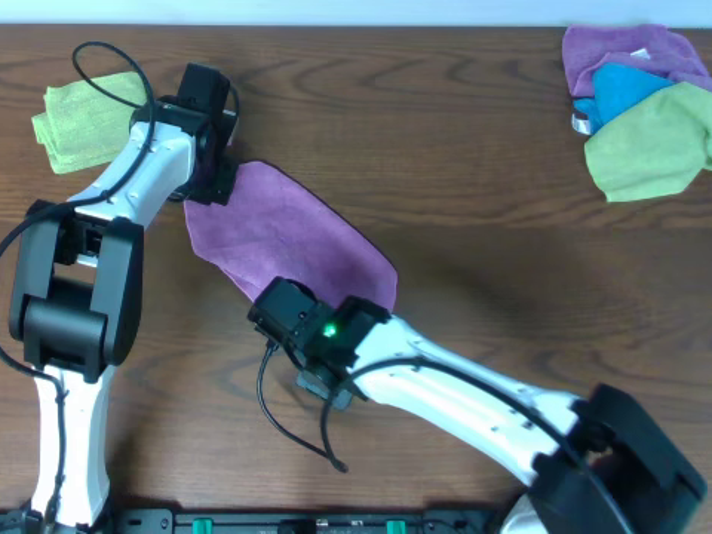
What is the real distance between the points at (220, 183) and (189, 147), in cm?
20.7
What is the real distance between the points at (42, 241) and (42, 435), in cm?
19.4
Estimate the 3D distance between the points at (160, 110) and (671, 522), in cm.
57.0
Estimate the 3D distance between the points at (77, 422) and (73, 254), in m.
0.150
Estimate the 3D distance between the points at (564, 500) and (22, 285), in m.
0.421
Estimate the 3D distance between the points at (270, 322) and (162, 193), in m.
0.164
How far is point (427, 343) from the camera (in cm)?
53.8
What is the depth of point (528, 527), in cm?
59.6
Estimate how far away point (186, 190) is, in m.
0.883
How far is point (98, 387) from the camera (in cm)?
58.4
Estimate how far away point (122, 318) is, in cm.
54.7
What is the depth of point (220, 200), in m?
0.881
